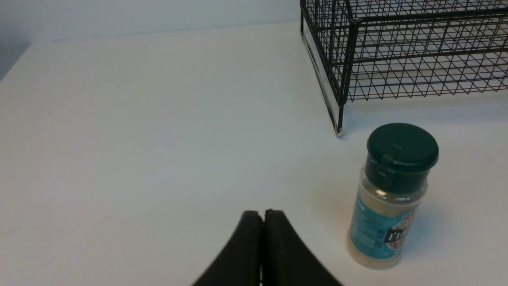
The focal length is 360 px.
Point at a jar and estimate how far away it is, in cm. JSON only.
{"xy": [390, 198], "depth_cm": 20.8}
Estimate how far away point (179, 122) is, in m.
0.393
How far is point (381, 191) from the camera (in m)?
0.208
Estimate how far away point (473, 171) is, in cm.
32.6
